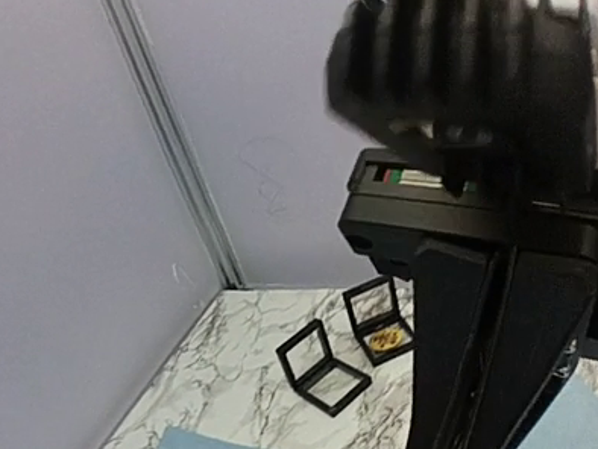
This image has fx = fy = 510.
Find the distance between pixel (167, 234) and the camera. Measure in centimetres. Approx. 82.8 cm
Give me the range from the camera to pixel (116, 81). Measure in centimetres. Approx. 74.6 cm
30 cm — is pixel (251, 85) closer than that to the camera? Nope
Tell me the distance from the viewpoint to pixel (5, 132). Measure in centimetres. Approx. 57.2 cm
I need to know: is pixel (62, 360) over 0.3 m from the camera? Yep
